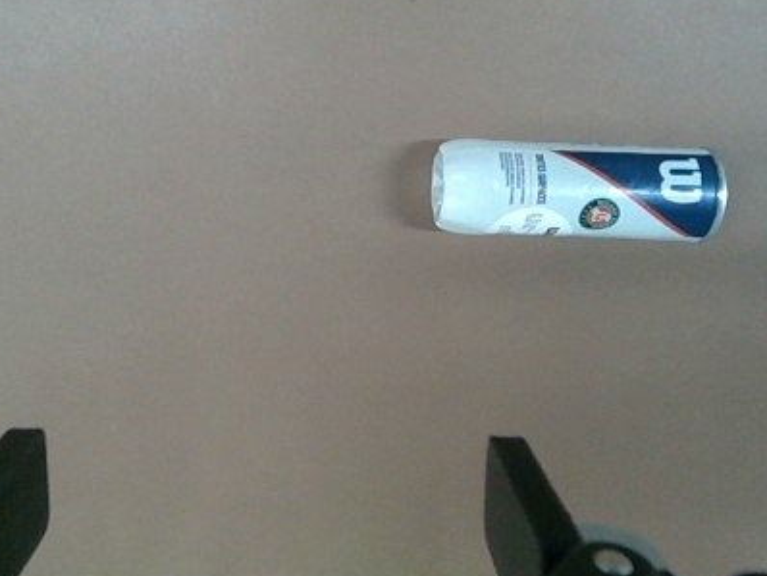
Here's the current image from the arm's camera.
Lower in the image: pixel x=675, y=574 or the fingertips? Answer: Pixel x=675, y=574.
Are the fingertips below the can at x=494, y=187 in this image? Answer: Yes.
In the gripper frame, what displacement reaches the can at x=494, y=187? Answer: Right: 5.6 inches, up: 1.4 inches, forward: 15.5 inches.
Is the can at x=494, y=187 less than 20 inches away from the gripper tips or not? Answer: Yes.
